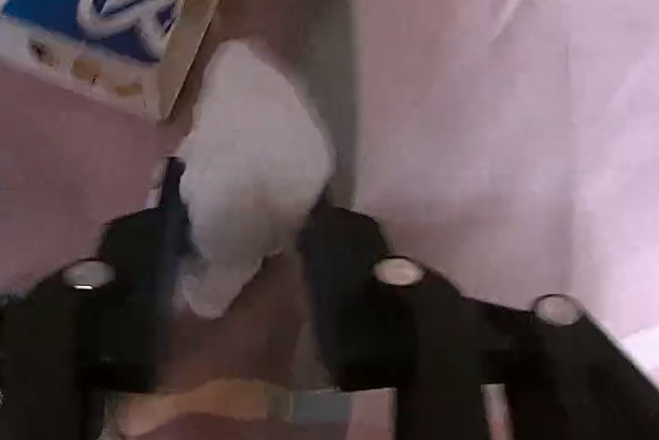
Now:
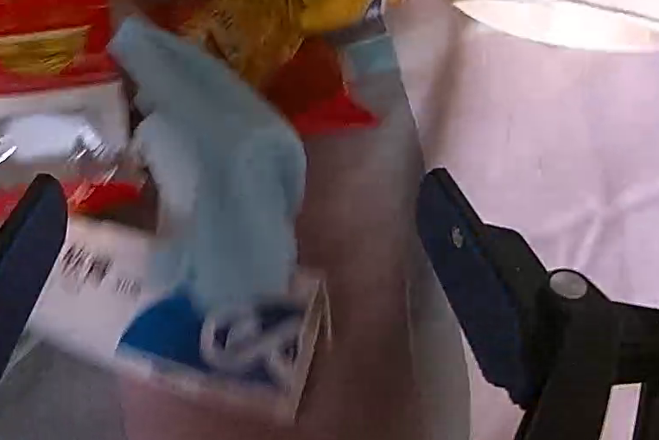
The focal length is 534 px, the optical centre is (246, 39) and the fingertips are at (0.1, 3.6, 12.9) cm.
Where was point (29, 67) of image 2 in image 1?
out of view
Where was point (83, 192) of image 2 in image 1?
out of view
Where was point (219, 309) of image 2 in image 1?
out of view
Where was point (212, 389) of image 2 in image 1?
[86, 71]
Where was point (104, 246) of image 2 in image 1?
out of view
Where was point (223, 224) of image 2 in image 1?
out of view
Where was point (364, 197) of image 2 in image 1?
out of view
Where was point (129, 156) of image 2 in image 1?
out of view
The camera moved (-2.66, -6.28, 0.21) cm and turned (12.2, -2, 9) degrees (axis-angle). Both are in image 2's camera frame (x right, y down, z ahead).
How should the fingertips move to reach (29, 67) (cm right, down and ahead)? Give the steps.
In image 1: out of view, so can't triangulate
Depth by eye ≈ 16.3 cm
Right of the camera ≈ -7.0 cm
Down from the camera ≈ 0.9 cm
From the fingertips = (right, down, depth) - fingertips = (-7.0, 0.9, 16.3) - (0.1, 3.6, 12.9) = (-7.1, -2.7, 3.4) cm
Between the fingers? no
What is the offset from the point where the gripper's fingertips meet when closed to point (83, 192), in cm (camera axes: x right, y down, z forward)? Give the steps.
In image 1: out of view, so can't triangulate
Depth by eye ≈ 16.7 cm
Right of the camera ≈ -5.5 cm
Down from the camera ≈ 5.1 cm
From the fingertips = (right, down, depth) - fingertips = (-5.5, 5.1, 16.7) - (0.1, 3.6, 12.9) = (-5.6, 1.5, 3.8) cm
Between the fingers? no
